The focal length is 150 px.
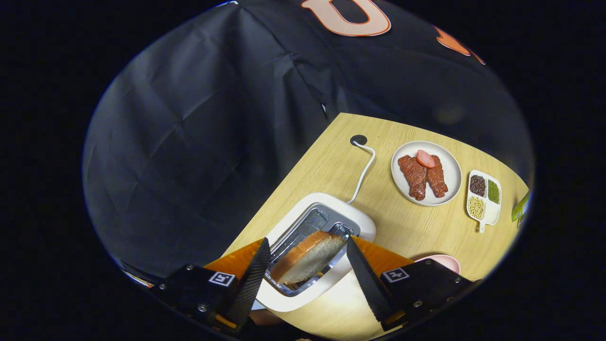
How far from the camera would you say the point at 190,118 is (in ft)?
1.565

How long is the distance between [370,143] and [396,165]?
0.136m

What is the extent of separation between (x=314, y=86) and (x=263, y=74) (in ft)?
0.979

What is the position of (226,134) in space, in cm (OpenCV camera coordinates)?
(-39.3, -23.5, 65.2)

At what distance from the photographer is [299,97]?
0.777 meters

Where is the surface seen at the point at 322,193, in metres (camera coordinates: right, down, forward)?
(0.021, 0.028, 0.223)

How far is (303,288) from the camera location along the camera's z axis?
0.454 ft

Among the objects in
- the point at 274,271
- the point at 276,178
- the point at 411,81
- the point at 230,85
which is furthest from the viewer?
the point at 276,178

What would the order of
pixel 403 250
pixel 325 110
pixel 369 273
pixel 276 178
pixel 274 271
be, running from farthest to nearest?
pixel 276 178
pixel 325 110
pixel 403 250
pixel 274 271
pixel 369 273

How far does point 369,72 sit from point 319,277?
77.0 cm

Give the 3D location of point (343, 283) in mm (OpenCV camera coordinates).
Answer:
(77, 267, 256)

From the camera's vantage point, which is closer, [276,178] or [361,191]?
[361,191]

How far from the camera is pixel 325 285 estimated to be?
13.8 centimetres

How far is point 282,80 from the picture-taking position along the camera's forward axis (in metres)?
0.656

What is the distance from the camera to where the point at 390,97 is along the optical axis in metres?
0.533

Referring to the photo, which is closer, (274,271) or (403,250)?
(274,271)

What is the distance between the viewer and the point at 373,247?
0.363 ft

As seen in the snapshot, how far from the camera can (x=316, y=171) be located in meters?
0.479

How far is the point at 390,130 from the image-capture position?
0.477m

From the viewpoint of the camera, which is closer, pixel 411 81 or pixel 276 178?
pixel 411 81

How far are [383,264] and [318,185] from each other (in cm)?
36.6

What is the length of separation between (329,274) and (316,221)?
83 mm

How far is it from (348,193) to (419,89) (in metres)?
0.525
